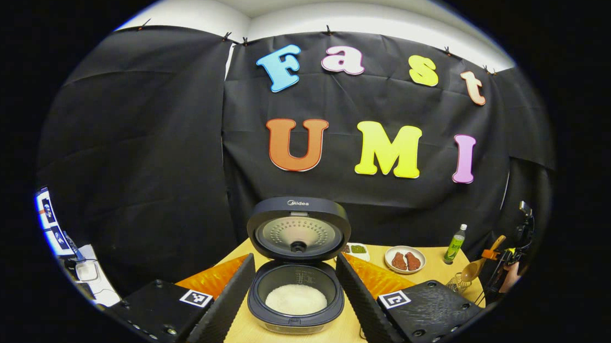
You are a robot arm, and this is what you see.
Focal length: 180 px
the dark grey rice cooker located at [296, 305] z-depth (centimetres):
31.9
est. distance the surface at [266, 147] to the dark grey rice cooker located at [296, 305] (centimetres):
79.8
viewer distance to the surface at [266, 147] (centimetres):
88.9
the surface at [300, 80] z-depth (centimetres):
80.3
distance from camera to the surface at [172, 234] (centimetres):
62.8
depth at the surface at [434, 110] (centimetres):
66.7
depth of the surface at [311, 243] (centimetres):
37.9
